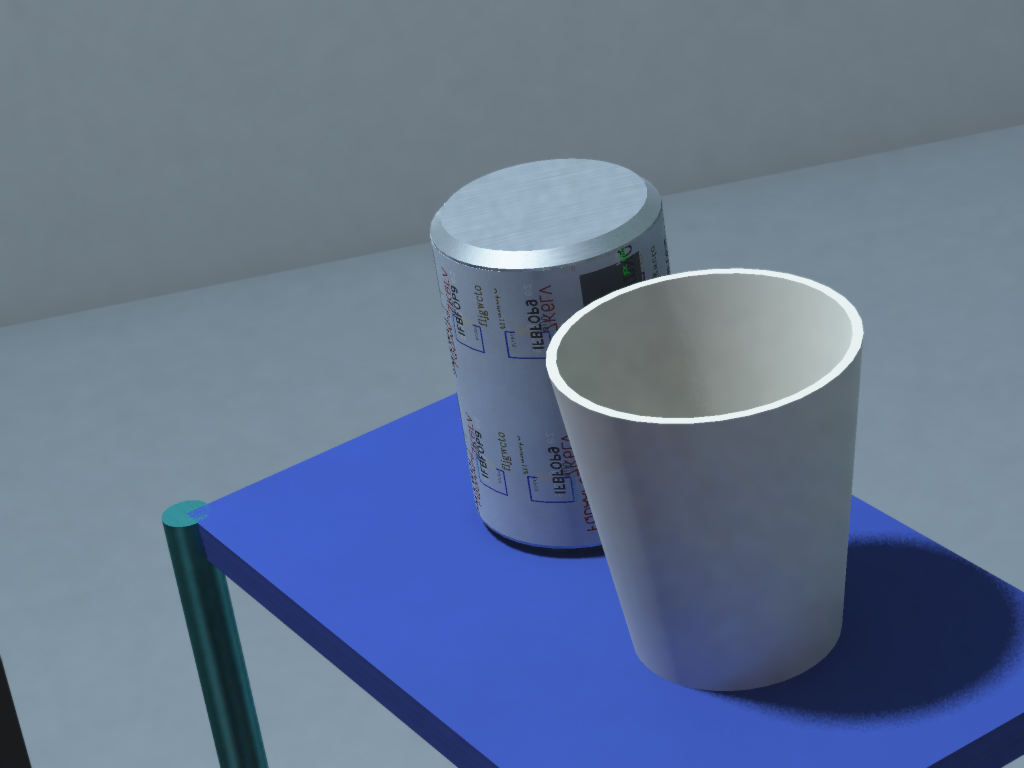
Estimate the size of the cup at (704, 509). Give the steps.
Actual size ~ 12.6 cm
Edges: (704, 270), (704, 689)
Size in pixels = 689 - 270 = 419 px
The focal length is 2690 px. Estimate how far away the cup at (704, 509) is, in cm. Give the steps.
Distance from the camera = focal length * actual size / size in pixels = 2690 * 12.6 / 419 = 80.9 cm
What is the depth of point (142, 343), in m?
4.429
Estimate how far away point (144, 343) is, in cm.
442.8
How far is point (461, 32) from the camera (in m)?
4.448
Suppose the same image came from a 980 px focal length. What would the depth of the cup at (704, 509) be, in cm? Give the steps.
Distance from the camera = focal length * actual size / size in pixels = 980 * 12.6 / 419 = 29.5 cm
